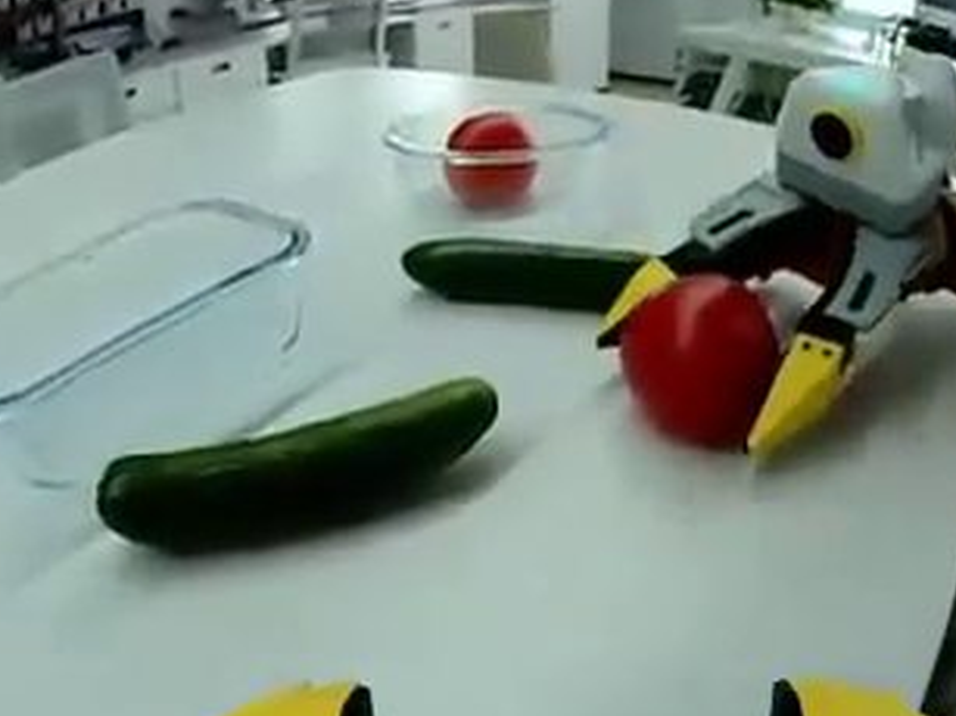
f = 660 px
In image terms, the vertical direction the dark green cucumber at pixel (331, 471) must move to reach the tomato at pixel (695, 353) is up.
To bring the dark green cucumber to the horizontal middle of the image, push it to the right.
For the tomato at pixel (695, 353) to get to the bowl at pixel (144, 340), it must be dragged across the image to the left.
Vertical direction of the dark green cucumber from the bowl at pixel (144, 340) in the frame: down
